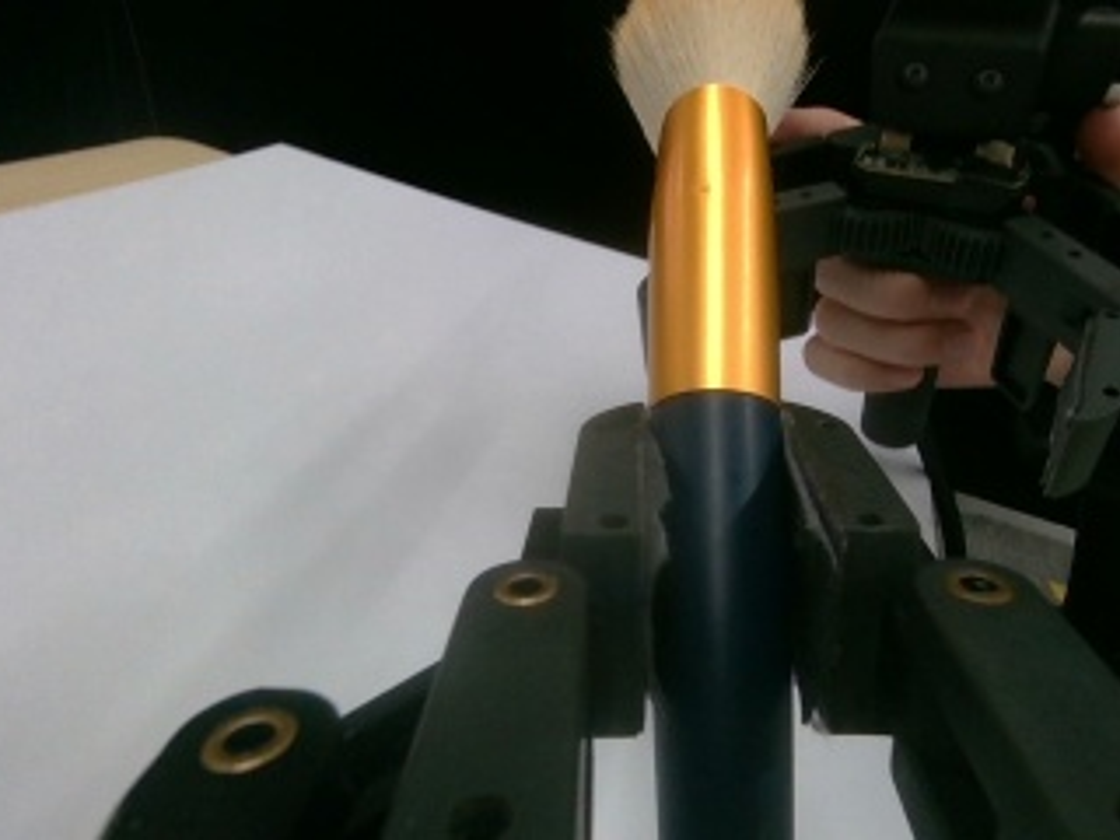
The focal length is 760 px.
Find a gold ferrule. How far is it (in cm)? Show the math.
Location: (712, 246)
Endpoints: (652, 243), (775, 243)
Size in the image = 775 − 652 = 123 px
Physical size ≈ 1.5 cm
Distance from the camera = focal length × physical size / size in the image = 760 × 1.5 / 123 = 9.3 cm
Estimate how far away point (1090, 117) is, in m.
0.206
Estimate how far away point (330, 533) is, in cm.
26.4
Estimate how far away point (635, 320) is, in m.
0.468
